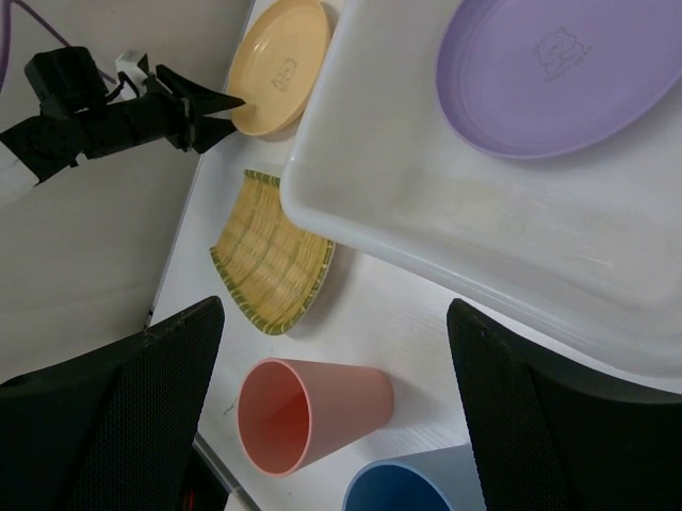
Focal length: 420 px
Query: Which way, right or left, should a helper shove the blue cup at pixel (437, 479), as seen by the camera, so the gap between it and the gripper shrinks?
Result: left
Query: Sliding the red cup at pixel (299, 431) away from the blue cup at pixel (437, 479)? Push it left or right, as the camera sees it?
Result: left
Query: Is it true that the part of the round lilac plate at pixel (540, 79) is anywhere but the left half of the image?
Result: yes
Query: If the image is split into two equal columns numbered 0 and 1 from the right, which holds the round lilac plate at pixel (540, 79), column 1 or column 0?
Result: column 0
